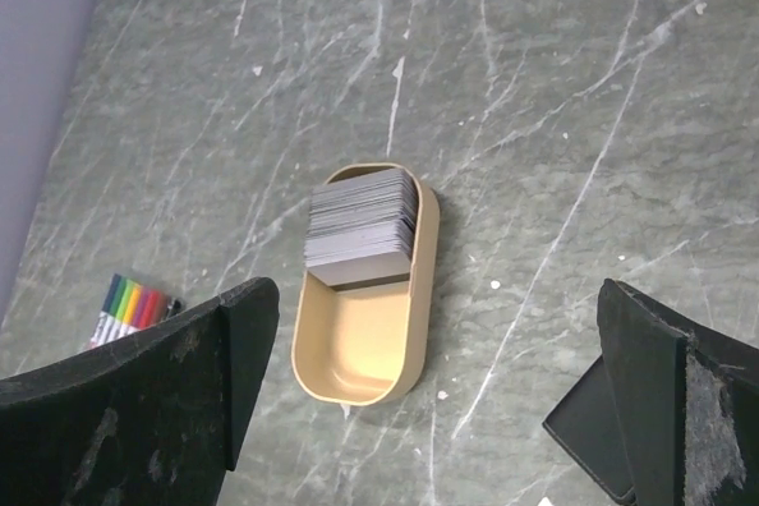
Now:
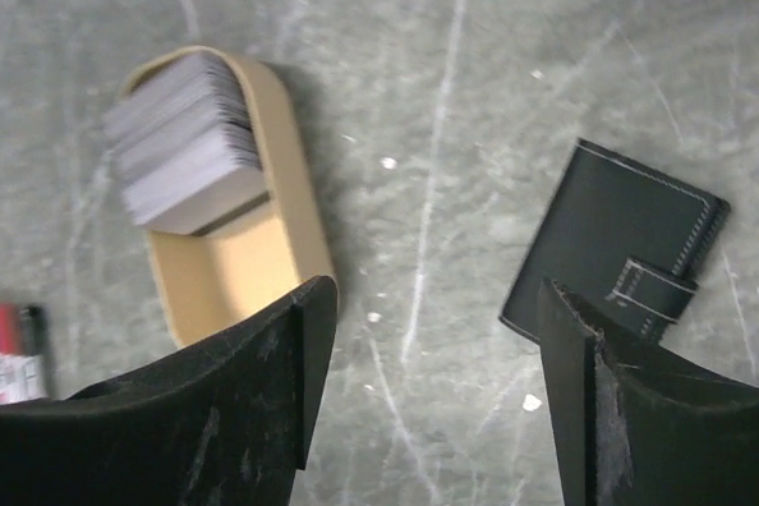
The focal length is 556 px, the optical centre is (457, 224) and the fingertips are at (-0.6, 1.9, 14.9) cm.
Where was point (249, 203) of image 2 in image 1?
[387, 279]
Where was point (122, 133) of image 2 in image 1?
[322, 201]
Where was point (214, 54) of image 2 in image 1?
[407, 173]
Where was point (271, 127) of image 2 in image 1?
[424, 232]
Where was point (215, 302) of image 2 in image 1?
[324, 343]
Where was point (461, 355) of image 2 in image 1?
[501, 447]
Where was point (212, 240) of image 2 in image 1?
[341, 297]
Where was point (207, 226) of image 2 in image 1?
[346, 285]
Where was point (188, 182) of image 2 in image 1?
[356, 249]
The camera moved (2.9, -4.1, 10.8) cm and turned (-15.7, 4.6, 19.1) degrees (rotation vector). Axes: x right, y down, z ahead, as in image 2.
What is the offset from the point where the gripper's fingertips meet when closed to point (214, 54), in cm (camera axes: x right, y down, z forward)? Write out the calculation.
Match in image 1: (407, 173)
Lens distortion: small
With the camera's turn undone = (407, 173) rotated by (15.7, -4.6, -19.1) degrees = (316, 42)
Shift in x = 316 - 214 = 102 px
Pixels from centre = 316 - 457 = -141 px
Depth = (focal length × move right - pixels from centre × move ahead) / shift = (556 × 2.9 - (-141) × 10.8) / 102 = (1612.4 - (-1522.8)) / 102 = 3135.2 / 102 = 30.7 cm
Right of the camera ≈ -13.6 cm
Down from the camera ≈ -9.5 cm
Offset = (right, down, depth) - fingertips = (-13.6, -9.5, 30.7) - (-0.6, 1.9, 14.9) = (-13.0, -11.4, 15.8) cm
Would the fingertips close on that exact spot? no
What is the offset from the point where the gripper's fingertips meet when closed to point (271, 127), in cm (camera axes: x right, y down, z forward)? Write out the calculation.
Match in image 1: (424, 232)
Lens distortion: small
With the camera's turn undone = (424, 232) rotated by (15.7, -4.6, -19.1) degrees = (356, 97)
Shift in x = 356 - 271 = 85 px
Pixels from centre = 356 - 457 = -101 px
Depth = (focal length × move right - pixels from centre × move ahead) / shift = (556 × 2.9 - (-101) × 10.8) / 85 = (1612.4 - (-1090.8)) / 85 = 2703.2 / 85 = 31.8 cm
Right of the camera = (x - centre x) × depth / focal length = (271 - 457) × 31.8 / 556 = -10.6 cm
Down from the camera = (y - centre y) × depth / focal length = (127 - 224) × 31.8 / 556 = -5.5 cm
Offset = (right, down, depth) - fingertips = (-10.6, -5.5, 31.8) - (-0.6, 1.9, 14.9) = (-10.0, -7.4, 16.9) cm
Would the fingertips close on that exact spot? no
